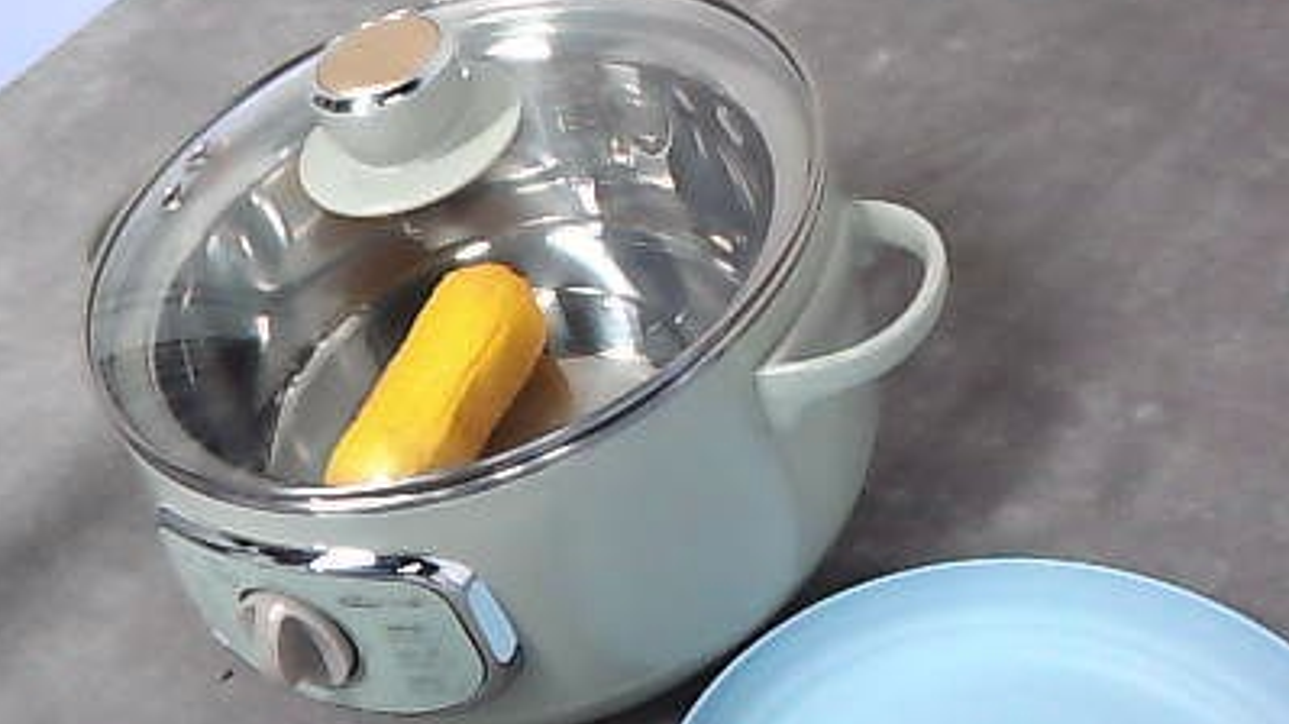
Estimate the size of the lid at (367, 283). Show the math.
True size ~ 23.7 cm
Edge pixels: (111, 403), (805, 80)
Size in pixels = sqrt((805 - 111)**2 + (403 - 80)**2) = 765 px
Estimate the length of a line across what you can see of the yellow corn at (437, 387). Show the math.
True size ~ 4.1 cm
Edge pixels: (393, 359), (495, 423)
Size in pixels = sqrt((495 - 393)**2 + (423 - 359)**2) = 120 px
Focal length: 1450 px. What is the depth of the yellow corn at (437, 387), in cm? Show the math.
Depth = focal length * true size / size in pixels = 1450 * 4.1 / 120 = 49.5 cm
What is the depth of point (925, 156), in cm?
61.1
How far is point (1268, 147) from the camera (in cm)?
55.6
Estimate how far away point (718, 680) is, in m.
0.448
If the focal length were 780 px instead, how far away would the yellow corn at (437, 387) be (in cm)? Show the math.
Depth = focal length * true size / size in pixels = 780 * 4.1 / 120 = 26.6 cm
